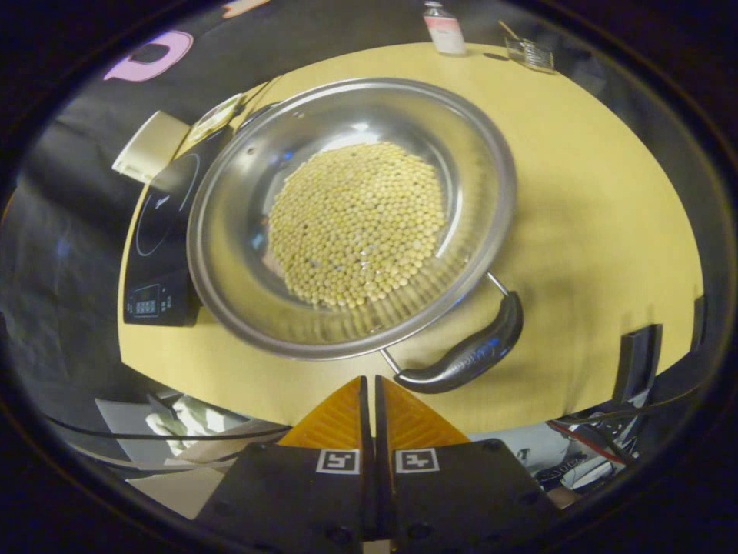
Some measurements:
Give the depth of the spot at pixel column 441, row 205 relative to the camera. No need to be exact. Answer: 21 centimetres
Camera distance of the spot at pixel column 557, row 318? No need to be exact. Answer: 16 centimetres
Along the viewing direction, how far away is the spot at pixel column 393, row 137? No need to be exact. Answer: 23 centimetres
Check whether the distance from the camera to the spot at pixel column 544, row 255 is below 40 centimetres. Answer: yes
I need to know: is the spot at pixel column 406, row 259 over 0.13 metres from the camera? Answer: yes
